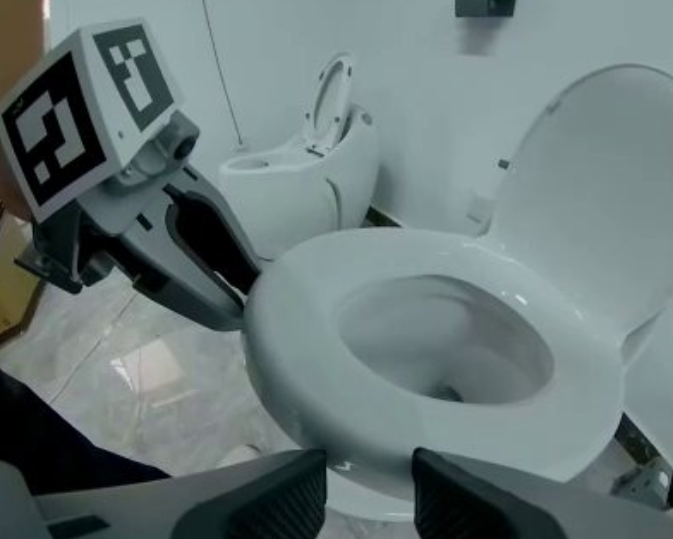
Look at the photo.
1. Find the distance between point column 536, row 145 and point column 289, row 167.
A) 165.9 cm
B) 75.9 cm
B)
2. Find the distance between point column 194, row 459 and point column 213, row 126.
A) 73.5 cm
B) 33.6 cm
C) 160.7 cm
C)
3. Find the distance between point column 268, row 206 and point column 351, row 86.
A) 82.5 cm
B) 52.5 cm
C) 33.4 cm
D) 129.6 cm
B)
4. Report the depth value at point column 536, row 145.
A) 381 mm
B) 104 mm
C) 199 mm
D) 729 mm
A)
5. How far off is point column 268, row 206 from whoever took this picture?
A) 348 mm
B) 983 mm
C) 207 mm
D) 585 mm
B)
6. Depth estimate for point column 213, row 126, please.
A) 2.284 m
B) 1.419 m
B)
